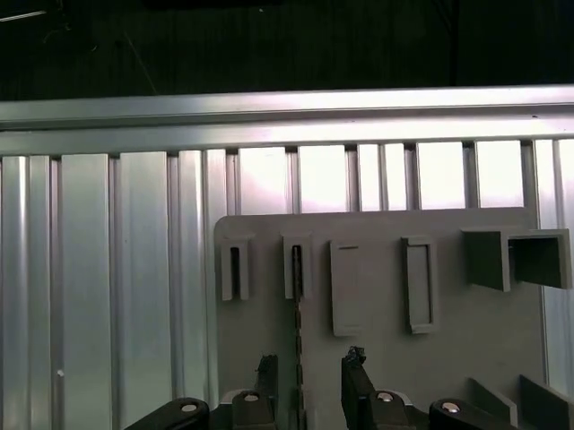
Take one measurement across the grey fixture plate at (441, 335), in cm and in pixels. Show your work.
Real size ≈ 20.9 cm
Edge pixels: (218, 325), (541, 315)
Apparent size = √((541 - 218)² + (325 - 315)²) = 323 px
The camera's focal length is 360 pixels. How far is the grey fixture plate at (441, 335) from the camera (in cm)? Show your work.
Depth = focal length · real size / apparent size = 360 · 20.9 / 323 = 23.3 cm
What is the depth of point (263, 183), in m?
0.236
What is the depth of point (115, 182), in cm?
23.7
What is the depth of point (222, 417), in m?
0.110
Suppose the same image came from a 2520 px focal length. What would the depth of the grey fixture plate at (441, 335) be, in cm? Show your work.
Depth = focal length · real size / apparent size = 2520 · 20.9 / 323 = 163.1 cm
